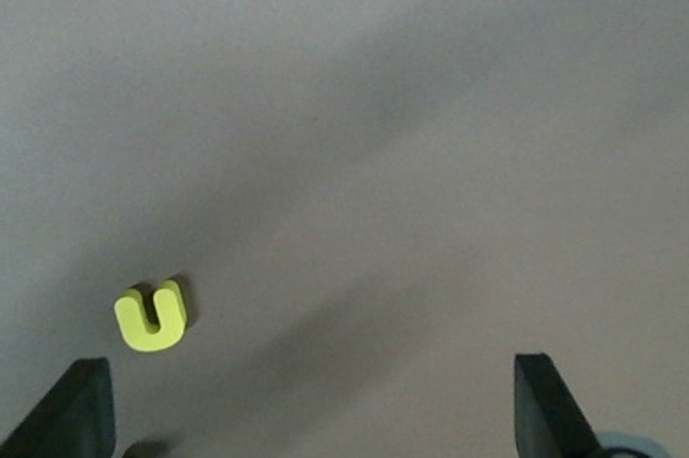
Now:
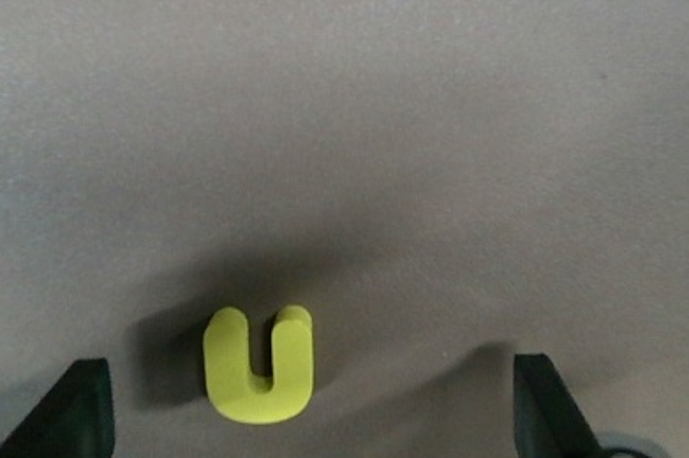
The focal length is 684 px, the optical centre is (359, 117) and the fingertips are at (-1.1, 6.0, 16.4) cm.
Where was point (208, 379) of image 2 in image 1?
[123, 331]
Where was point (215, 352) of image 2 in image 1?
[123, 315]
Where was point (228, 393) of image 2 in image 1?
[135, 337]
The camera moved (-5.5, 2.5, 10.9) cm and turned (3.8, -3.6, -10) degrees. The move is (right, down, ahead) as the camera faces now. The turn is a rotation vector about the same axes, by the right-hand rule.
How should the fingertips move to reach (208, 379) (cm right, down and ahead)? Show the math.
Same point in image 1: (123, 331)
Lens distortion: small
Without the rotation = (123, 331) rotated by (-3.8, 3.6, 10) degrees = (128, 336)
Disparity in x = 128 - 208 = -80 px
Pixels from centre = 128 - 359 = -231 px
Depth = (focal length * move right - pixels from centre * move ahead) / disparity = (684 * (-5.5) - (-231) * 10.9) / (-80) = (-3762 - (-2517.9)) / (-80) = -1244.1 / (-80) = 15.6 cm
Right of the camera = (x - centre x) * depth / focal length = (208 - 359) * 15.6 / 684 = -3.4 cm
Down from the camera = (y - centre y) * depth / focal length = (379 - 117) * 15.6 / 684 = 6.0 cm
From the fingertips = (right, down, depth) - fingertips = (-3.4, 6.0, 15.6) - (-1.1, 6.0, 16.4) = (-2.3, 0.0, -0.8) cm
Would the fingertips close on that exact spot? maybe
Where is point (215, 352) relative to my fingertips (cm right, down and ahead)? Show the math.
Same point in image 1: (123, 315)
Lens distortion: small
Without the rotation = (123, 315) rotated by (-3.8, 3.6, 10) degrees = (131, 320)
Disparity in x = 131 - 215 = -84 px
Pixels from centre = 131 - 359 = -228 px
Depth = (focal length * move right - pixels from centre * move ahead) / disparity = (684 * (-5.5) - (-228) * 10.9) / (-84) = (-3762 - (-2485.2)) / (-84) = -1276.8 / (-84) = 15.2 cm
Right of the camera = (x - centre x) * depth / focal length = (215 - 359) * 15.2 / 684 = -3.2 cm
Down from the camera = (y - centre y) * depth / focal length = (352 - 117) * 15.2 / 684 = 5.2 cm
From the fingertips = (right, down, depth) - fingertips = (-3.2, 5.2, 15.2) - (-1.1, 6.0, 16.4) = (-2.1, -0.8, -1.2) cm
Would the fingertips close on that exact spot? maybe
